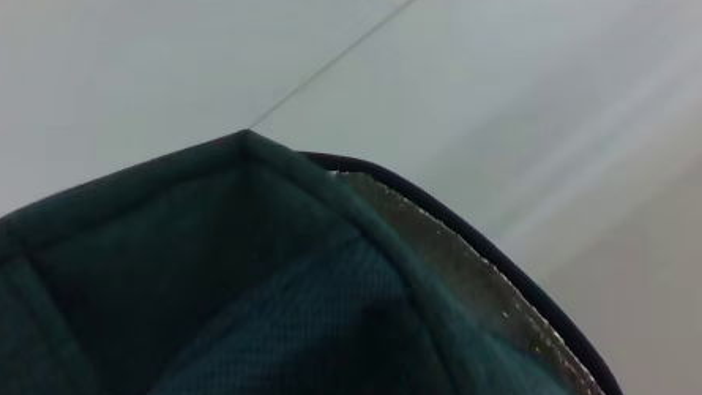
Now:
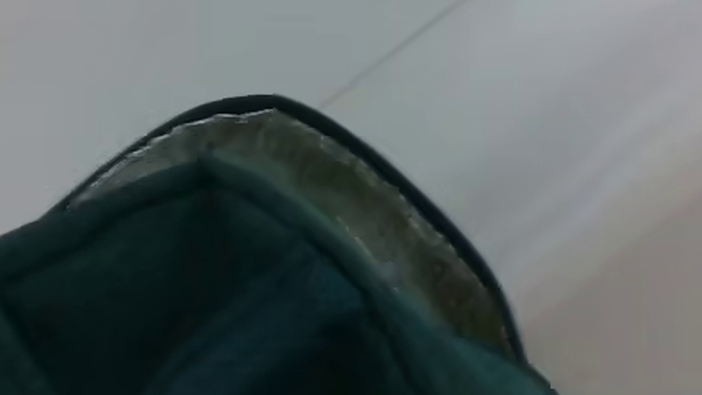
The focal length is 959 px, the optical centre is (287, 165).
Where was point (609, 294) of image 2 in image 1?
[590, 267]
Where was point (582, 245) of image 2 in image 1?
[564, 219]
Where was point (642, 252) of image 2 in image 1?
[623, 225]
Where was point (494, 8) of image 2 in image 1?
out of view
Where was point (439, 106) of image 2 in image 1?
[422, 80]
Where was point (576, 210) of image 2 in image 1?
[559, 185]
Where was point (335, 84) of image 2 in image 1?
[315, 58]
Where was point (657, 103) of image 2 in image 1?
[642, 77]
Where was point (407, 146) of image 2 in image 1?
[389, 121]
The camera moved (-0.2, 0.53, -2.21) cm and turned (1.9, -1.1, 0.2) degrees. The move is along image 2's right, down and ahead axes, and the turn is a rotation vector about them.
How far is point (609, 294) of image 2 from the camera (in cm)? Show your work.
In image 1: (590, 267)
Lens distortion: small
With the camera's turn undone = (590, 267) rotated by (-1.9, 1.1, -0.2) degrees = (612, 299)
Parallax in y = 299 − 294 = 5 px, too small to triangulate
Estimated depth ≈ 160.9 cm
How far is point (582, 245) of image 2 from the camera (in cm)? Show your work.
In image 1: (564, 219)
Lens distortion: small
With the camera's turn undone = (564, 219) rotated by (-1.9, 1.1, -0.2) degrees = (585, 250)
Parallax in y = 250 − 245 = 5 px, too small to triangulate
Estimated depth ≈ 137.6 cm
